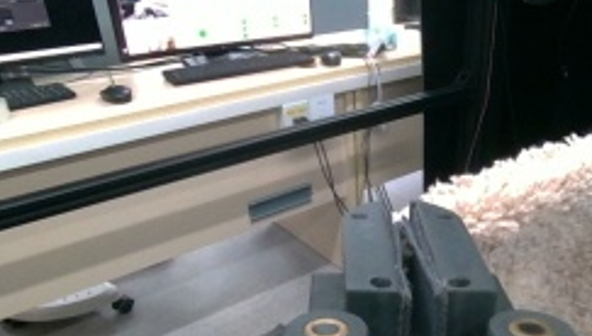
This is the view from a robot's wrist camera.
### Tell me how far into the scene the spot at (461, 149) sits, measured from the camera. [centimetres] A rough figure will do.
Roughly 143 cm

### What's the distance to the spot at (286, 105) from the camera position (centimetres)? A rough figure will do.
Roughly 144 cm

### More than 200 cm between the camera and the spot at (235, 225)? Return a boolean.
False

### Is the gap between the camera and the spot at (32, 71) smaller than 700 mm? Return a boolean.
False

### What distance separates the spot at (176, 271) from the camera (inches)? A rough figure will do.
Roughly 77 in

